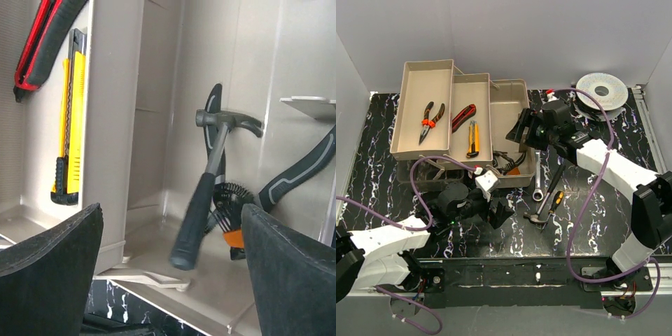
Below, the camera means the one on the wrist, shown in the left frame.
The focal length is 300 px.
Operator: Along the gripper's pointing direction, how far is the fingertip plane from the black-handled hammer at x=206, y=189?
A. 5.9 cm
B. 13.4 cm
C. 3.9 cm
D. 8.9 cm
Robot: D.
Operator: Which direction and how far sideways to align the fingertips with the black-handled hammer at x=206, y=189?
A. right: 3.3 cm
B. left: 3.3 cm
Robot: A.
